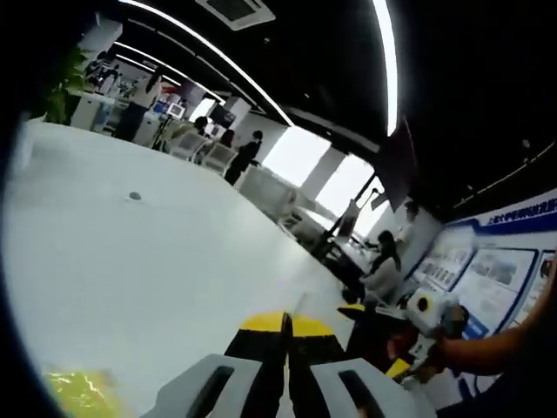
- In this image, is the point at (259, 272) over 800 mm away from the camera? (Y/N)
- N.
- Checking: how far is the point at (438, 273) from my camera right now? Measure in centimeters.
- 217 cm.
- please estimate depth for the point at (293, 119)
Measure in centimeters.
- 512 cm.
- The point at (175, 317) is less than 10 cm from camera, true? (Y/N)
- N.
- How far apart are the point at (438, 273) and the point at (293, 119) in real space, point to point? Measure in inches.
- 218 in.
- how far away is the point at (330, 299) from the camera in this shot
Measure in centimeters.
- 57 cm.
